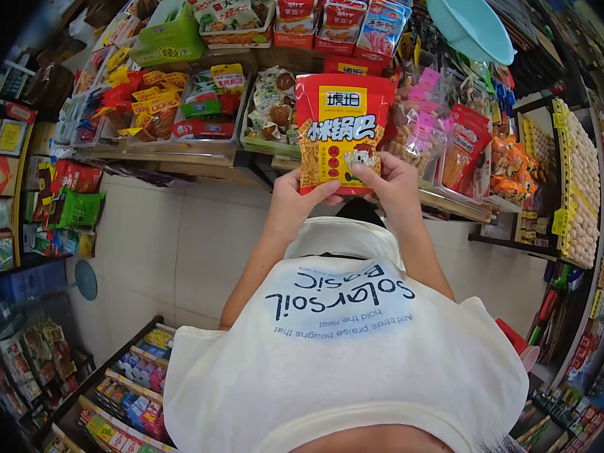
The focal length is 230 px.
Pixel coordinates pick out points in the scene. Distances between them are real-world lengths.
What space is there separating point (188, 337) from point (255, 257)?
165 mm

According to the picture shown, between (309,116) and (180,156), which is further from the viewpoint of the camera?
(180,156)

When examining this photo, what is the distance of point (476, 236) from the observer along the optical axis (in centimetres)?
140.7

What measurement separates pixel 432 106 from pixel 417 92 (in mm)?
45

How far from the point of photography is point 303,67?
1.435 ft

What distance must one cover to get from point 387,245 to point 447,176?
266mm

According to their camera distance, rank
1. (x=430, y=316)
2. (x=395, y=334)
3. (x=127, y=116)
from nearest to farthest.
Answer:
(x=395, y=334) → (x=430, y=316) → (x=127, y=116)

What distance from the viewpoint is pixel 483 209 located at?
1.882 ft

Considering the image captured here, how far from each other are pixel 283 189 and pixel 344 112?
13.5 centimetres

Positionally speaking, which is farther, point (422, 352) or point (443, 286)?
point (443, 286)

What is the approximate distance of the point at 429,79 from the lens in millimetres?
364

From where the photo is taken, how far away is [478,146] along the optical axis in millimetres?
420

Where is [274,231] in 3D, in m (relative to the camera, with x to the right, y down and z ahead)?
(-0.038, 0.007, 0.324)

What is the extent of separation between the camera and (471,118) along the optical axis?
1.312 ft

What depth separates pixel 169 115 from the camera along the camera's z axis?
1.500ft

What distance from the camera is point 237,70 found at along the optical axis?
0.413 metres

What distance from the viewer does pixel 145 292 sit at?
1493 mm

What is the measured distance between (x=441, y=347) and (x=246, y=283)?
29.3 centimetres

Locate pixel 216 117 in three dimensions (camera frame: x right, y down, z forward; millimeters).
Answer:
(-189, -238, 443)

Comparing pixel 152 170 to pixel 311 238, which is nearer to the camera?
pixel 311 238

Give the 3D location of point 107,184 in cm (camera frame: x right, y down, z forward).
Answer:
(-162.9, -36.9, 141.1)

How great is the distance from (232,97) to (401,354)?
0.555 metres

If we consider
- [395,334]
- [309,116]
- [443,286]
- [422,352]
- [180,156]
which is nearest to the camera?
[422,352]
